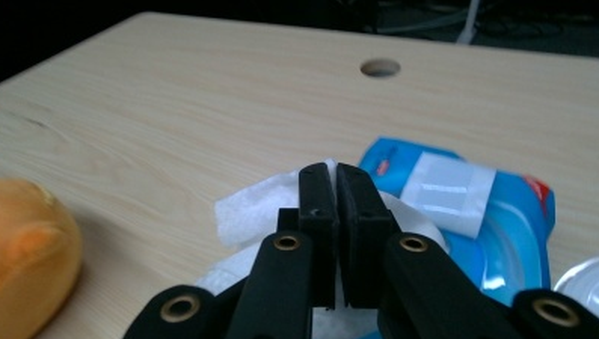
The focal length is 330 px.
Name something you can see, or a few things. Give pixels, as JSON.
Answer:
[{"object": "white tissue", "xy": [258, 204]}]

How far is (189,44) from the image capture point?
538 mm

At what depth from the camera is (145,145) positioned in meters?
0.359

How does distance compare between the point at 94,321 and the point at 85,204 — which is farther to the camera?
the point at 85,204

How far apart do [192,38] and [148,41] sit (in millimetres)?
84

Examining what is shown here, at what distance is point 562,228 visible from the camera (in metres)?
0.228

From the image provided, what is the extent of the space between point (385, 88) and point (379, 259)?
1.088 ft

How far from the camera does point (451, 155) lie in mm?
195

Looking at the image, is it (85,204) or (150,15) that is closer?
(85,204)

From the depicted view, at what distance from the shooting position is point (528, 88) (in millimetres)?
343

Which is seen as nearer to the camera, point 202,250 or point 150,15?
point 202,250

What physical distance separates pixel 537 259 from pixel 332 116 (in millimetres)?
238

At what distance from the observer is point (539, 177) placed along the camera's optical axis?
261 mm

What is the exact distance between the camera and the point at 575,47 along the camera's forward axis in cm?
157.4

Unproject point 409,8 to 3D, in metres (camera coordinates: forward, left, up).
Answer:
(2.075, -0.703, 1.032)

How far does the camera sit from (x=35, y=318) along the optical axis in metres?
0.209

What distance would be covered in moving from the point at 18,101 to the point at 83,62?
0.384 ft

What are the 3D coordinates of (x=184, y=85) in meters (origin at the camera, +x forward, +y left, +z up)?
(0.443, 0.156, 0.115)
